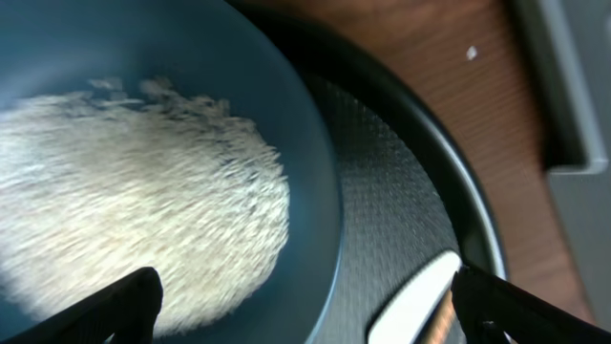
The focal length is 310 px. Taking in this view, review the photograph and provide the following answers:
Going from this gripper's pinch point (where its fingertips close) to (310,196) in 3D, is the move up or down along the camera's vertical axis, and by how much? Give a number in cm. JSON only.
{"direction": "up", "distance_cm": 2.1}

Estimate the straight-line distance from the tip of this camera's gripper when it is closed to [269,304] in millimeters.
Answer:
86

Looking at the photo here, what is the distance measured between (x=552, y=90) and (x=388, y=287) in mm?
142

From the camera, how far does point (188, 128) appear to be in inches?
6.33

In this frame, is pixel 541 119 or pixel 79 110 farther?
pixel 541 119

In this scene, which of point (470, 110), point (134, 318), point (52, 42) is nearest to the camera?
point (134, 318)

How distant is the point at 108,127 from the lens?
0.513 ft

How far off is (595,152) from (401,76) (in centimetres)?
10.3

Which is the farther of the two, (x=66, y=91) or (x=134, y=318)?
(x=66, y=91)

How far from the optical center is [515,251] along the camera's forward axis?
0.189 metres

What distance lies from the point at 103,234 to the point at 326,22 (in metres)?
0.162

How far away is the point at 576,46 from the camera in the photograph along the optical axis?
0.153 metres

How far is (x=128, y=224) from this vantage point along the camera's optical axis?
16.1 centimetres

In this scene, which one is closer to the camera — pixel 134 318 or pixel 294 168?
pixel 134 318

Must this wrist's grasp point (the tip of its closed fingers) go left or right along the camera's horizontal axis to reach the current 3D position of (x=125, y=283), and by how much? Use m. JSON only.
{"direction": "left", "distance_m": 0.046}

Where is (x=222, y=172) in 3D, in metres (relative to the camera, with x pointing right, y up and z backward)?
(-0.045, 0.000, -0.162)

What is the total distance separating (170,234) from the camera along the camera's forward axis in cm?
16.4

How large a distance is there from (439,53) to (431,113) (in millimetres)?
39

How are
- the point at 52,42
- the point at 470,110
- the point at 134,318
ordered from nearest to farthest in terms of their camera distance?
the point at 134,318
the point at 52,42
the point at 470,110

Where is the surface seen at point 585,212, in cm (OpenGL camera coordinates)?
(15.4, -2.2, -17.0)

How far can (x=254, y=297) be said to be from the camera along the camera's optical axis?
0.171 metres

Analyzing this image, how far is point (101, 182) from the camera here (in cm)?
15.7

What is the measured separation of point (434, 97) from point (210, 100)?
0.404ft

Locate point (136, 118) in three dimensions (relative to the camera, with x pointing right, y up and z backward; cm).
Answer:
(-8.8, 2.7, -15.8)

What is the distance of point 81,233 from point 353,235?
0.143m

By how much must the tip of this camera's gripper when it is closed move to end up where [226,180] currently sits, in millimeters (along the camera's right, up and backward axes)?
(-42, 30, -68)

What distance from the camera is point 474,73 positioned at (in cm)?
17.6
